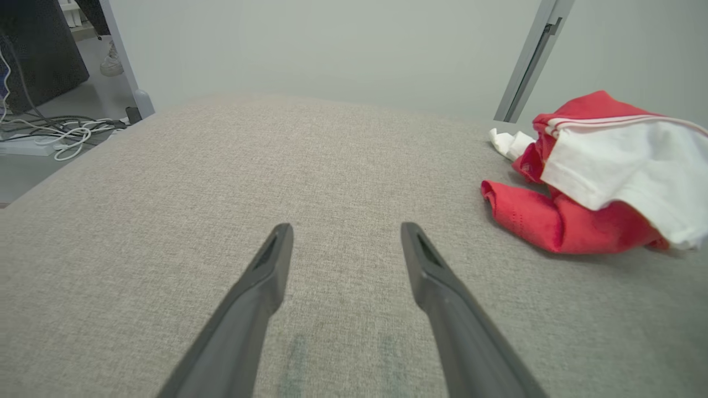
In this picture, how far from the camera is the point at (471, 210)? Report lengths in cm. 22.5 centimetres
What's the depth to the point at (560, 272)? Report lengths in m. 0.186 metres
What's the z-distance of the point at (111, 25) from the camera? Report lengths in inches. 24.6 inches
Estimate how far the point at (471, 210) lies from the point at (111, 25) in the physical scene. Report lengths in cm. 92.7 centimetres
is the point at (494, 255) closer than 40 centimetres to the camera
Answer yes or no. Yes
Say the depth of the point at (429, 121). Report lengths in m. 0.377 metres
